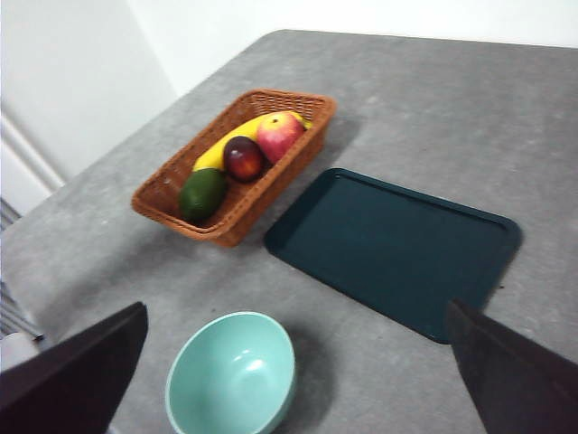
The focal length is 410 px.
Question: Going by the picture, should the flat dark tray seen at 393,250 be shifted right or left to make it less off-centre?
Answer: Left.

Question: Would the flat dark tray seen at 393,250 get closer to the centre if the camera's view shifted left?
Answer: No.

